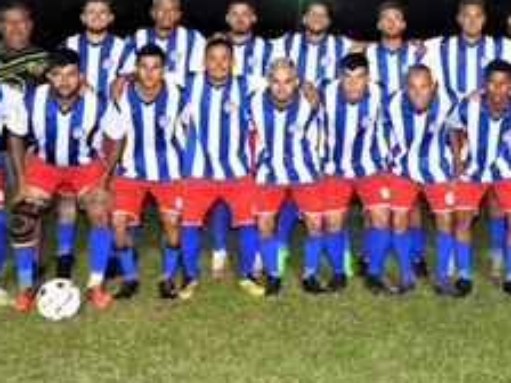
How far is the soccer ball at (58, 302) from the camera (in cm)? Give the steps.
Opposite edges: (35, 301), (81, 301)
Real span ≈ 27.9 cm
Apparent span = 81 - 35 = 46 px
Focal length ≈ 850 px
Depth = focal length · real span / apparent span = 850 · 27.9 / 46 = 515.5 cm
